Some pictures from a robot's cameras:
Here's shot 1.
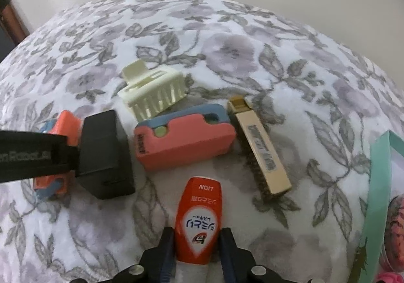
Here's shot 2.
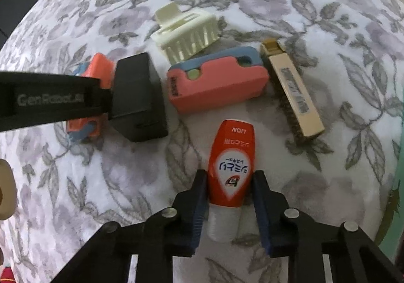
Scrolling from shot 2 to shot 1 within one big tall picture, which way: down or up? Up
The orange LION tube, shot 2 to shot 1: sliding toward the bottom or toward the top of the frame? Toward the bottom
